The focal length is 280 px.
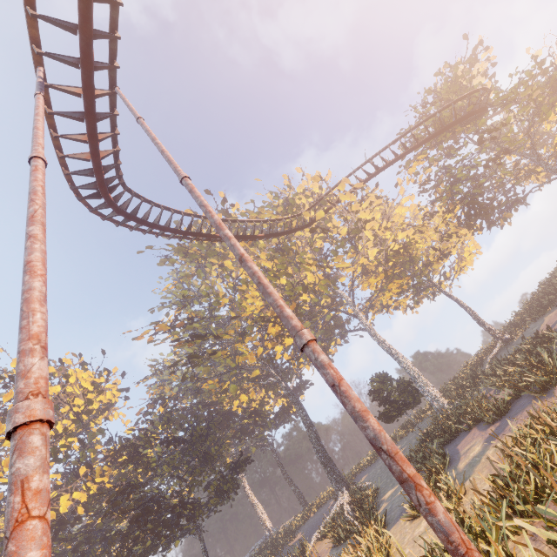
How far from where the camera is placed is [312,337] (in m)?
2.76

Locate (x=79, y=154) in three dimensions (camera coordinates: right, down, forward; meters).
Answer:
(-8.06, -5.03, 11.29)

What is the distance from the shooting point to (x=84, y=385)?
1409 inches

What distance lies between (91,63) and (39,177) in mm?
7795

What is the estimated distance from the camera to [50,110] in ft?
31.3

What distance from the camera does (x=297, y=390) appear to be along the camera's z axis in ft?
157

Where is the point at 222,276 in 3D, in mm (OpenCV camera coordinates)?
(-8623, -334, 42781)

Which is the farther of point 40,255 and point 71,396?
point 71,396

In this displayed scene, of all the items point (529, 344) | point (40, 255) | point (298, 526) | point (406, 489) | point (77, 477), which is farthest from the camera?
point (298, 526)

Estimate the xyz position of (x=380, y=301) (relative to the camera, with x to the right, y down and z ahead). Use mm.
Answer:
(12679, 2860, 34531)

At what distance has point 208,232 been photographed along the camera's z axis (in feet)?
71.2

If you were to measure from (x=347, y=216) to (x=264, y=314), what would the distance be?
13.5m

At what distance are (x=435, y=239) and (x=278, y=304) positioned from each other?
122 feet

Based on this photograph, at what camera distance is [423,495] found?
1904mm

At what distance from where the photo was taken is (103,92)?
32.0 ft

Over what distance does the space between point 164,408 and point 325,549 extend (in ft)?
70.2

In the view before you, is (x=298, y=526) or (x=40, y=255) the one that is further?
(x=298, y=526)

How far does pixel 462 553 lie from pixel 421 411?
37538 mm

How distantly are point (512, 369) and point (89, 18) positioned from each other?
86.6ft

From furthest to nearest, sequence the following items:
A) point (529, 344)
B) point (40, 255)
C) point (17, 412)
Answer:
point (529, 344) → point (40, 255) → point (17, 412)

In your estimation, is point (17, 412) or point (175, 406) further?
point (175, 406)

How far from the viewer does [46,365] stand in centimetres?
183

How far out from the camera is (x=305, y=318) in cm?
3656
